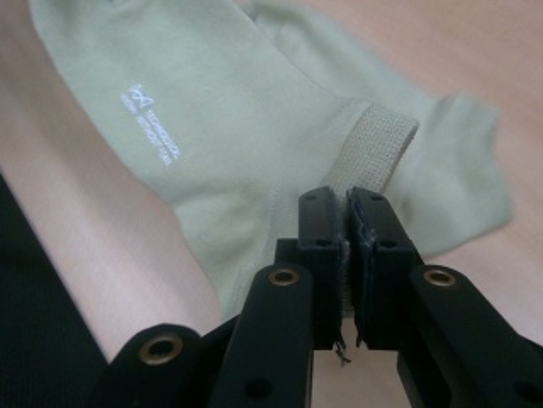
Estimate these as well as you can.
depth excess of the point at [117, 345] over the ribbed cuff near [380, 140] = 57 mm
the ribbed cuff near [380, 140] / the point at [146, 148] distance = 87 mm
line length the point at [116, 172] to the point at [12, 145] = 65 mm
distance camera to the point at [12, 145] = 218 mm
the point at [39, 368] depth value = 195 mm
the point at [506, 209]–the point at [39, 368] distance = 248 mm
